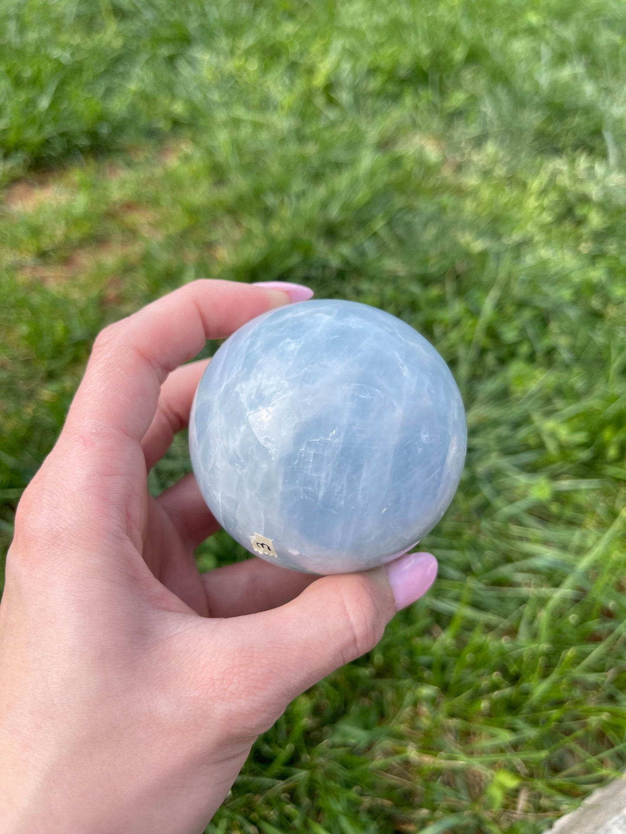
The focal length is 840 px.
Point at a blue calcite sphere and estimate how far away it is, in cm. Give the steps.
Pixel: (327, 435)
Endpoints: (192, 410), (462, 465)
Size in pixels = √((462 - 192)² + (465 - 410)²) = 276 px
Actual size ≈ 6.8 cm
Distance = focal length · actual size / size in pixels = 840 · 6.8 / 276 = 20.7 cm
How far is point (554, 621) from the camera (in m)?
0.28
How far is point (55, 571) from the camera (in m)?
0.20
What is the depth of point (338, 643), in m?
0.21
